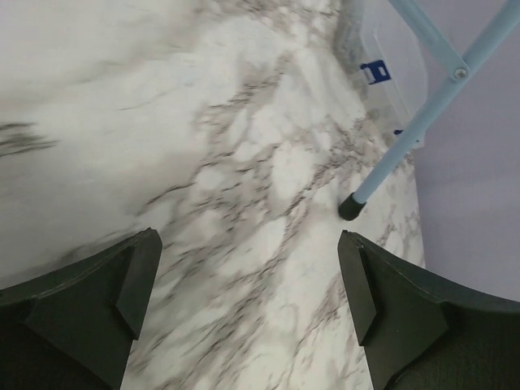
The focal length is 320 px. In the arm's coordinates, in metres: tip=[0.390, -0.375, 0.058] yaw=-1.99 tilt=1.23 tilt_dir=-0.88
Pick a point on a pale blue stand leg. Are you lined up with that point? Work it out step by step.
Pale blue stand leg: at (506, 19)
Where the gripper would land if it went straight down: (191, 239)
Error right in the image ≈ 0.113 m
Error up in the image ≈ 0.129 m
Image right, in the arm's axes = (cos(yaw), sin(yaw)) = (cos(-1.99), sin(-1.99)) = (-0.407, -0.913)
Image up, in the arm's axes = (-sin(yaw), cos(yaw)) = (0.913, -0.407)
Move = error right * image right + error up * image up = 0.113 * (-0.407, -0.913) + 0.129 * (0.913, -0.407) = (0.072, -0.156) m
Goal = tip + move = (0.390, -0.375) + (0.072, -0.156) = (0.462, -0.531) m
Distance to move = sqrt(0.072^2 + (-0.156)^2) = 0.172 m
Lined up (within 0.02 m)? 0.172 >= 0.02, so no
